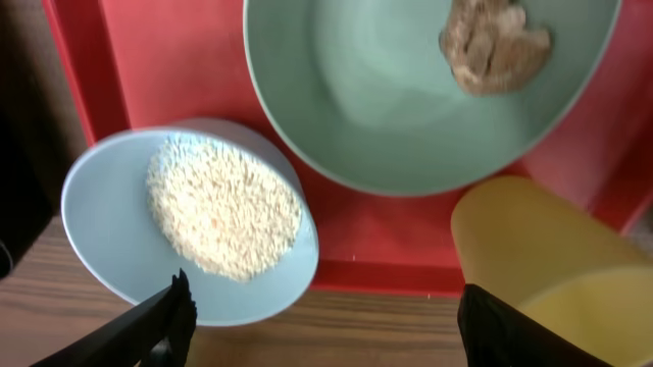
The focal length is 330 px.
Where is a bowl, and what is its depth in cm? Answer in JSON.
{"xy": [372, 113], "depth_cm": 16.7}
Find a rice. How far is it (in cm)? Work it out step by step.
Location: (225, 208)
Opposite edges: (151, 160), (286, 252)
Apparent size = sqrt((286 - 151)^2 + (252 - 160)^2) = 163 px
Actual size ≈ 8.8 cm
Distance = focal length * actual size / apparent size = 330 * 8.8 / 163 = 17.8 cm
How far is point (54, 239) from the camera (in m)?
0.219
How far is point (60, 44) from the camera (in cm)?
13.6
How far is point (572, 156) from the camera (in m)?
0.179
